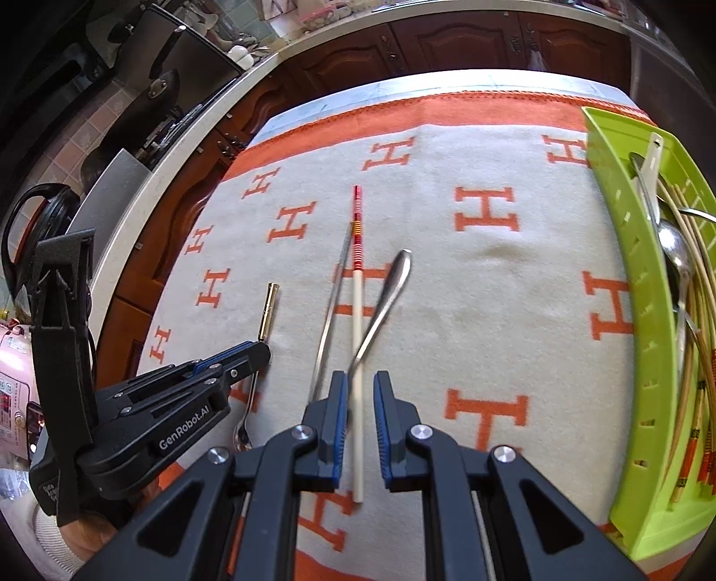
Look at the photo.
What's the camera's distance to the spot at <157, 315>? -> Approximately 30.1 centimetres.
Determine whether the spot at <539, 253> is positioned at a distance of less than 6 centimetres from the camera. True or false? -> False.
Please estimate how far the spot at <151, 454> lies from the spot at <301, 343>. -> Approximately 12.7 centimetres.
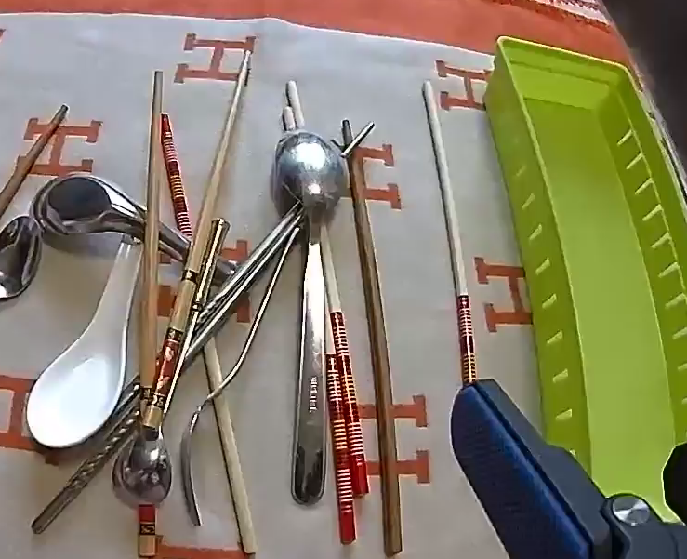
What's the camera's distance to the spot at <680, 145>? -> Approximately 73.7 centimetres.
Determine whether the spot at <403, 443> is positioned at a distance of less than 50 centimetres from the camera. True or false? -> True.
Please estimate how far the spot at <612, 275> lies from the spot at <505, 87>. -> Approximately 13.5 centimetres.
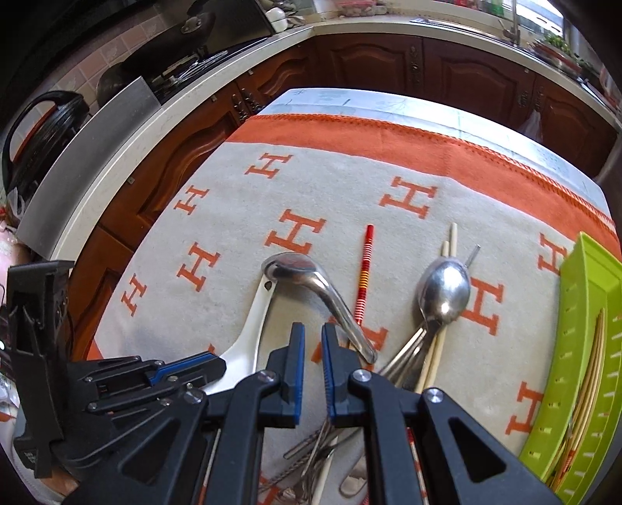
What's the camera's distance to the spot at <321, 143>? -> Approximately 27.1 centimetres.
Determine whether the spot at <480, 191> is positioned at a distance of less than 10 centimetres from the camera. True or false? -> False.
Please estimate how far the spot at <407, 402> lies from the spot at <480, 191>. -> Approximately 22.8 centimetres.
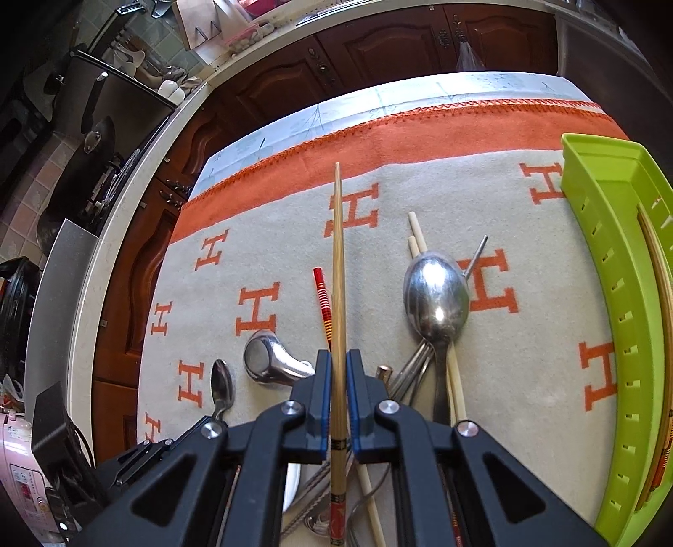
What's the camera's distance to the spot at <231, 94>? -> Approximately 57.4 centimetres.
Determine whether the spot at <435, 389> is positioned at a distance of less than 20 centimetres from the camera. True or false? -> True.
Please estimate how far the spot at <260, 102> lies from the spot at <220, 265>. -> Approximately 67.9 centimetres.
